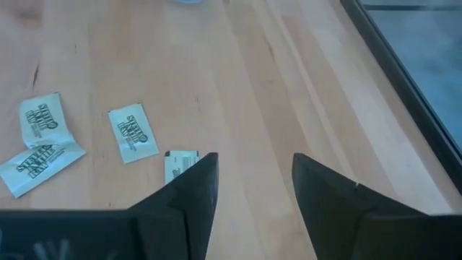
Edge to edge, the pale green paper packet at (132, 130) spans 0.034 meters.
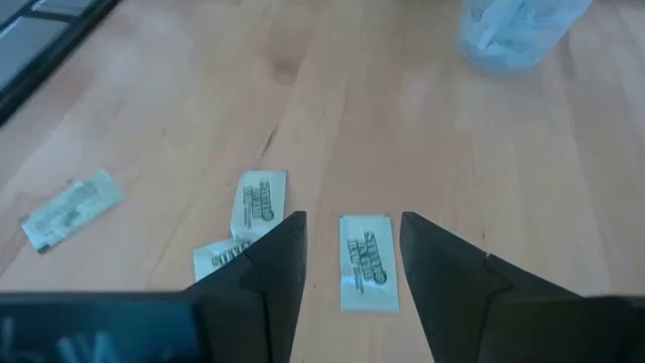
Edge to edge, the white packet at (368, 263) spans 0.034 meters.
